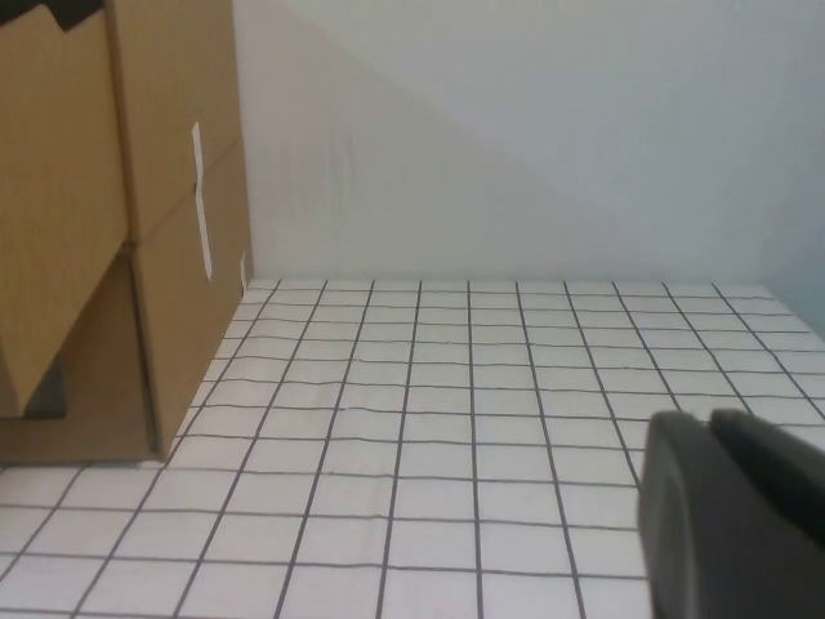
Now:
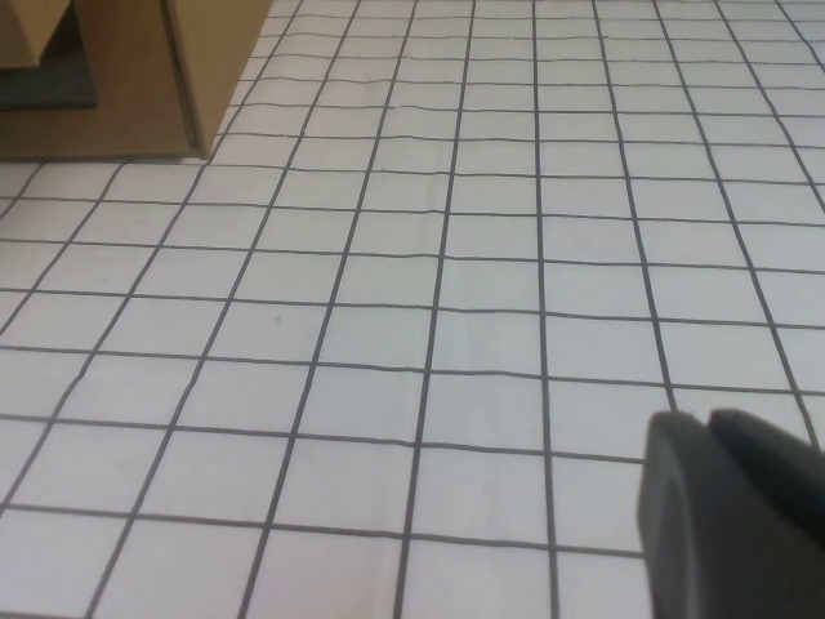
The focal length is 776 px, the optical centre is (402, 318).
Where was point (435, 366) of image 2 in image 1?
out of view
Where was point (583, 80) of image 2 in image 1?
[513, 384]
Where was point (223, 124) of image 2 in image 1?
[183, 426]
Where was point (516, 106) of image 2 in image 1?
[454, 408]
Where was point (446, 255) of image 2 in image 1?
[389, 565]
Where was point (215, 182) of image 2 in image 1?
[170, 486]
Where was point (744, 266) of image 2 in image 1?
hidden
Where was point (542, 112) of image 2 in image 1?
[477, 415]
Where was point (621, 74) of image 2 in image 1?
[547, 379]
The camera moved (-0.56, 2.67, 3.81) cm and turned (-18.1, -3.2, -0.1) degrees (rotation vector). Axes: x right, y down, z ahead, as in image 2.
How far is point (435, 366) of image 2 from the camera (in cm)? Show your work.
In image 1: out of view, so can't triangulate
Depth ≈ 32.3 cm
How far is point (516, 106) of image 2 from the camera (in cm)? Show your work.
In image 1: (454, 408)
Lens distortion: small
Corrected for the turn = (454, 408) rotated by (18.1, 3.2, 0.1) degrees = (499, 160)
Shift in y = 160 - 106 = 54 px
Pixels from centre = 160 - 318 = -158 px
Depth = (focal length × move down - pixels from centre × move ahead) / shift = (776 × 2.67 - (-158) × 3.81) / 54 = (2071.92 - (-601.98)) / 54 = 2673.9 / 54 = 49.5 cm
